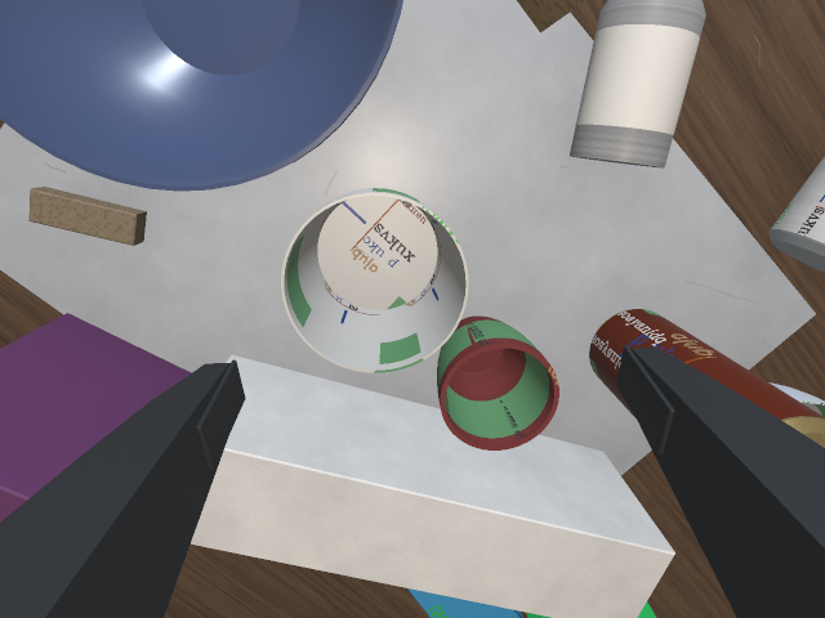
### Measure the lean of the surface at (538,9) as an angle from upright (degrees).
Roughly 0 deg.

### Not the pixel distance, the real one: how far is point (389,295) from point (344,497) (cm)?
Roughly 11 cm.

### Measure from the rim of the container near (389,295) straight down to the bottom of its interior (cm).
Roughly 7 cm.

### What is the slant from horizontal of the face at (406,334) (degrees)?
Roughly 86 deg.

